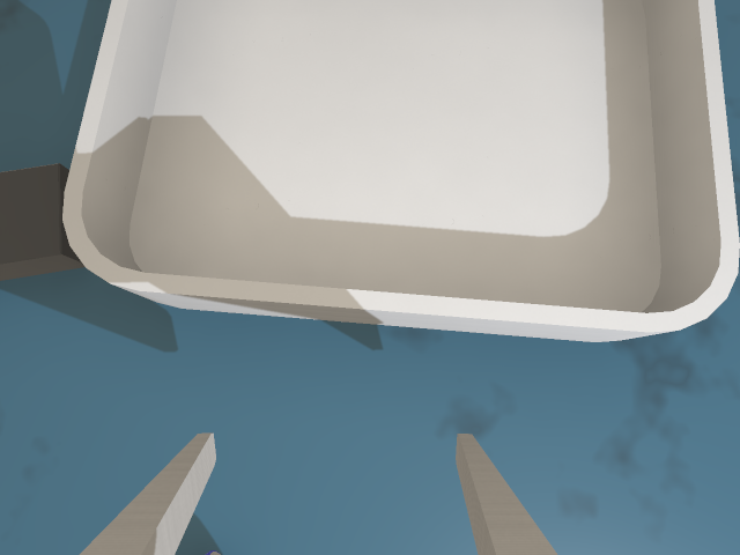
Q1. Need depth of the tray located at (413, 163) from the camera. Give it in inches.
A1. That's 7.2 in.

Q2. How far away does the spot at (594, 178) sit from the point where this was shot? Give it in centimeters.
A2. Approximately 18.2 cm.

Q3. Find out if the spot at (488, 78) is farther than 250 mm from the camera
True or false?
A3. false

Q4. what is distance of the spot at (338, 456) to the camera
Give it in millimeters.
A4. The spot at (338, 456) sits about 161 mm away.

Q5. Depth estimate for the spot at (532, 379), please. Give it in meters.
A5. Around 0.167 m.

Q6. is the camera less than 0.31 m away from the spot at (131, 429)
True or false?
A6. true

